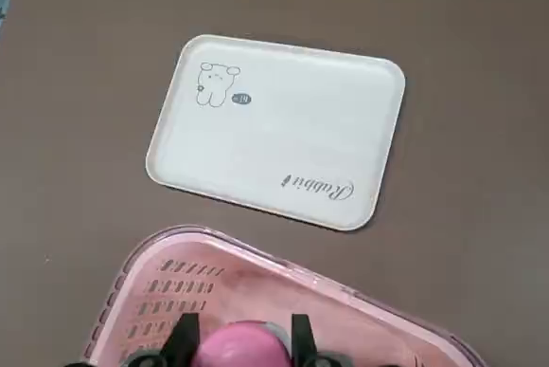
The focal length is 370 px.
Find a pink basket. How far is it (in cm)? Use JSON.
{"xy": [186, 268], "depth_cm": 36.2}
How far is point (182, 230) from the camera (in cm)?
29.8
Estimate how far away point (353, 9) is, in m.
0.488
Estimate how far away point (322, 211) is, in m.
0.448
